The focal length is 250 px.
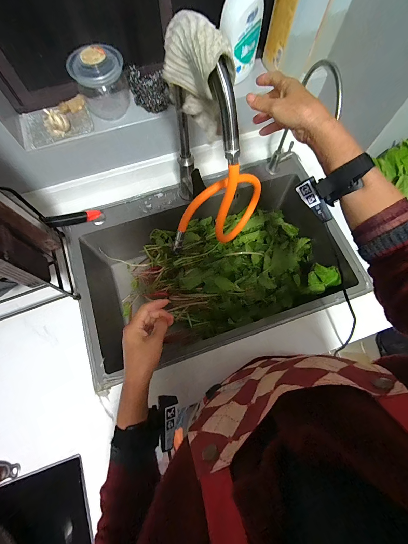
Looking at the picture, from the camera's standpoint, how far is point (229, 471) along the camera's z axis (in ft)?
0.660

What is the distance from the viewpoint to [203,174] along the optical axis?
727 mm

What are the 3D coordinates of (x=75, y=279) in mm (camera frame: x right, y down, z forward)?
(-316, 17, 607)

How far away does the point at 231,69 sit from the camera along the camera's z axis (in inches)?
11.96

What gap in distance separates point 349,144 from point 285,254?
51.5cm

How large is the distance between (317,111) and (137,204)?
50.7cm

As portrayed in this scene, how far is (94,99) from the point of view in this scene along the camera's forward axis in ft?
1.852

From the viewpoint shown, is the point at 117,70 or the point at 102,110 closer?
the point at 117,70

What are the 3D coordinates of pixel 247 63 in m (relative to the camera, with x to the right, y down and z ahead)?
(0.101, -0.485, 0.574)

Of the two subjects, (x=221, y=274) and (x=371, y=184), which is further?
(x=221, y=274)

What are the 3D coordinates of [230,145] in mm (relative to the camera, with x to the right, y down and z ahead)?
(37, -182, 354)

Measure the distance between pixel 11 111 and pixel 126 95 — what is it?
0.846 feet

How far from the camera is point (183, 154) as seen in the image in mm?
564

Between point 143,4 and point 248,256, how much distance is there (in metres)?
0.616

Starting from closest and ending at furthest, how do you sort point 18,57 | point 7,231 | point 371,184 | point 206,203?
point 371,184, point 7,231, point 18,57, point 206,203

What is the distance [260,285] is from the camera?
0.710 metres

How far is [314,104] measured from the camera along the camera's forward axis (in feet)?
1.069

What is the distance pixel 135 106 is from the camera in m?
0.577

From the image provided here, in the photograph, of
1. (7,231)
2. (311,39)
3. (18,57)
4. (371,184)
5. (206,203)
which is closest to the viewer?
(371,184)

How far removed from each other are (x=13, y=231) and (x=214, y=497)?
1.557 ft

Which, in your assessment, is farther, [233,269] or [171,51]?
[233,269]

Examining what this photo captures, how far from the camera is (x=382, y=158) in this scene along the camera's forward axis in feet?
1.940

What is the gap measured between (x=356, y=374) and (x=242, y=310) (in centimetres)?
47.3
